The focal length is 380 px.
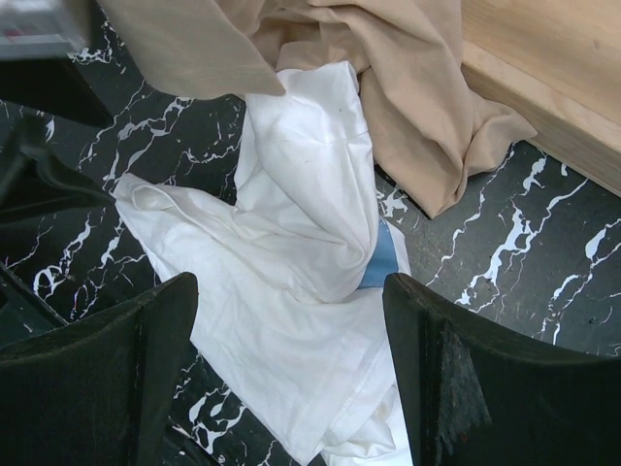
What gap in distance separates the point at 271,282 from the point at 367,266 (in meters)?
0.07

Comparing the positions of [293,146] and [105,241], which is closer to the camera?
[293,146]

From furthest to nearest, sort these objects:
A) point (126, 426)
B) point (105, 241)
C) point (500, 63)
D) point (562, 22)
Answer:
point (105, 241) → point (562, 22) → point (500, 63) → point (126, 426)

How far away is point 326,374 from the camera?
255 mm

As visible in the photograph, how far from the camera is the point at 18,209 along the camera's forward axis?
0.752 feet

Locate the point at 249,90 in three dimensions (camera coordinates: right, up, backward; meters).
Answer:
(-0.030, 0.070, -0.184)

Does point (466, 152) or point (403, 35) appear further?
point (466, 152)

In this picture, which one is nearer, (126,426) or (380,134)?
(126,426)

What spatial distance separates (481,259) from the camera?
0.31m

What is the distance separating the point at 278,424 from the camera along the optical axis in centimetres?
25.7

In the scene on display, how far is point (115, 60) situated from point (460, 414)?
1.427ft

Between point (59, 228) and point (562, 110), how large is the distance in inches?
17.66

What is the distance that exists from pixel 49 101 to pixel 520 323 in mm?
384

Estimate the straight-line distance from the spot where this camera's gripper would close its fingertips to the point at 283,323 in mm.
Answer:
117

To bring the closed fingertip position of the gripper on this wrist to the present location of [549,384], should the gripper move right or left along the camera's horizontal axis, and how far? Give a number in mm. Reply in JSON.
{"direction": "right", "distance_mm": 41}

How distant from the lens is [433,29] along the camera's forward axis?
244mm

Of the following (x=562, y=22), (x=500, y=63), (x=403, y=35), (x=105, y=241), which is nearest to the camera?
(x=403, y=35)

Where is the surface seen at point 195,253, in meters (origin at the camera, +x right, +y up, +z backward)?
(-0.090, -0.013, -0.297)

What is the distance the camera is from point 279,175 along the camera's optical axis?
26.1 cm

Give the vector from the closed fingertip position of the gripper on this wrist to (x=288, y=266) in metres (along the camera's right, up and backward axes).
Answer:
(-0.007, -0.004, -0.113)

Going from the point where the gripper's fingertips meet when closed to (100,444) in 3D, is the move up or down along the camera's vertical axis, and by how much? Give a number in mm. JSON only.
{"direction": "down", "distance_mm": 26}

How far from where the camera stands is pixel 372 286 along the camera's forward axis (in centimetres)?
27.0

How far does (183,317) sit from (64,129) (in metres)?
0.35

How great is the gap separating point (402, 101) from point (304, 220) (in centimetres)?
11.1

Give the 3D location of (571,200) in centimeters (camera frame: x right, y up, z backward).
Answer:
(21.0, 2.9, -30.6)

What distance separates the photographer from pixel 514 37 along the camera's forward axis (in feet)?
1.04

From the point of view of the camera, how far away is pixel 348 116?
0.819ft
